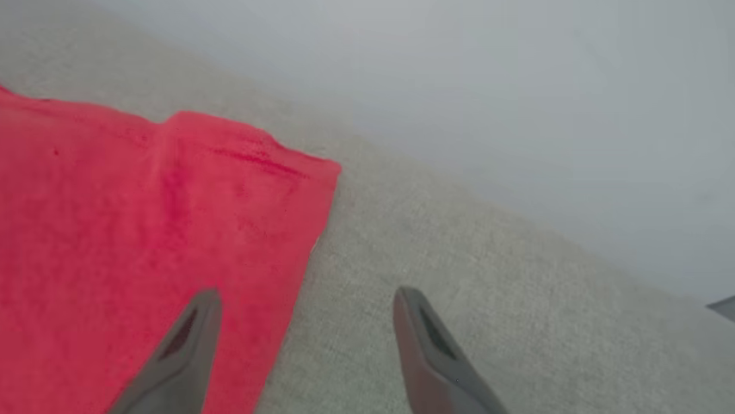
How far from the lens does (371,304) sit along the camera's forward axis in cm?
21.5

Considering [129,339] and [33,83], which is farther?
[33,83]

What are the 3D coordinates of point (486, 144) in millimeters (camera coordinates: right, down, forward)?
(100, -53, 390)

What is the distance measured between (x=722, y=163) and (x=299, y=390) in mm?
327

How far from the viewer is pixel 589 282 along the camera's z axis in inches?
10.48

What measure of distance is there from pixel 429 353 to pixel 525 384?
15.1 cm

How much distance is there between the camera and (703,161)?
333 mm

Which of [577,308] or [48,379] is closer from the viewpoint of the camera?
[48,379]

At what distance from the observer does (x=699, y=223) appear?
377 millimetres

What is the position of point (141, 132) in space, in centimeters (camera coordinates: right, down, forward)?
(-13.1, -4.3, 23.3)

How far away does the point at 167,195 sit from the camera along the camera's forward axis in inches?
8.48

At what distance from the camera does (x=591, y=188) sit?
1.270 feet

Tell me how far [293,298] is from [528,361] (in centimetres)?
12.0

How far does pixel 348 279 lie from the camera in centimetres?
21.9

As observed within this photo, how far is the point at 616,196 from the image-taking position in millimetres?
386

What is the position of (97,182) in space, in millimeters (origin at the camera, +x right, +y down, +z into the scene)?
(-141, -13, 205)

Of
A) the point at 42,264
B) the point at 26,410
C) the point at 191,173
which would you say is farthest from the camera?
the point at 191,173

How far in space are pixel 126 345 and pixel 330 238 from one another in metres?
0.11

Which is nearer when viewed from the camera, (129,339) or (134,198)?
(129,339)

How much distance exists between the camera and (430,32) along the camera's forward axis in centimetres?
32.4

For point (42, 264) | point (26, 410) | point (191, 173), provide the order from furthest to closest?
1. point (191, 173)
2. point (42, 264)
3. point (26, 410)

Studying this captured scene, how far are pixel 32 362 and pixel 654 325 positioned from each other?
1.034ft
